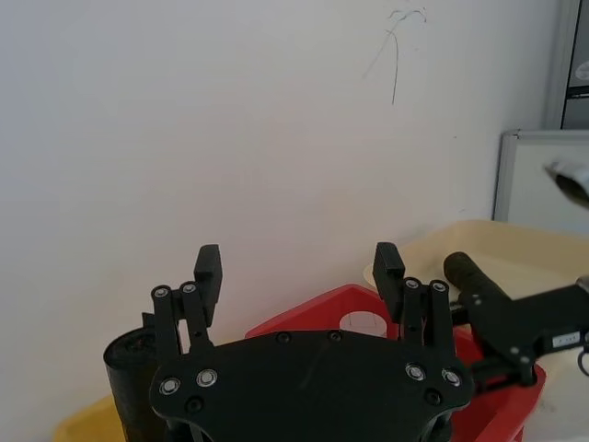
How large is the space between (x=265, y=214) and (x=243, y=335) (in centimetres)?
17.0

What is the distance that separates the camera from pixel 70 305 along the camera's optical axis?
0.35 metres

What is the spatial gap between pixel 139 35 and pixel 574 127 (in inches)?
44.10

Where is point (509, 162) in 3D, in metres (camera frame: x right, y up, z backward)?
(0.518, 0.152, -0.871)

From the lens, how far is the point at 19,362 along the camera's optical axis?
338 millimetres

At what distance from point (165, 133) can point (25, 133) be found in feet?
0.39

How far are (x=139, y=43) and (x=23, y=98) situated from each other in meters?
0.11

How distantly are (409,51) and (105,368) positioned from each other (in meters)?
0.63

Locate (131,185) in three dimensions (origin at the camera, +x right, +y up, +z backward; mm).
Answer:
(-167, 40, -368)

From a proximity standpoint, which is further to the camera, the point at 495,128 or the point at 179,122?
the point at 495,128

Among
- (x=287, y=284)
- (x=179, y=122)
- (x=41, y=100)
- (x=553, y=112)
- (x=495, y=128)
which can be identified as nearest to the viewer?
(x=41, y=100)

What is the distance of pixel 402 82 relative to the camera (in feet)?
1.97

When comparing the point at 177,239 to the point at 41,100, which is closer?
the point at 41,100

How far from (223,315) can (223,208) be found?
0.459ft

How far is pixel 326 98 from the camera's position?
0.51m

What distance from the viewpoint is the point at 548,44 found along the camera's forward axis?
3.049ft

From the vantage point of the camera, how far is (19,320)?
33.1 cm

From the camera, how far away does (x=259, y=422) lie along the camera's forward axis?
9.0 cm

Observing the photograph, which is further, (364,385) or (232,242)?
(232,242)

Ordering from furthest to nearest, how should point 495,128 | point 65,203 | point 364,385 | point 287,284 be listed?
1. point 495,128
2. point 287,284
3. point 65,203
4. point 364,385

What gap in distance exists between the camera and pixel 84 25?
1.037 feet

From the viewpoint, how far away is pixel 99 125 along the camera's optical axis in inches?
13.35

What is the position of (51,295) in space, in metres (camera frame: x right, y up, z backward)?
(-0.232, -0.067, -0.343)
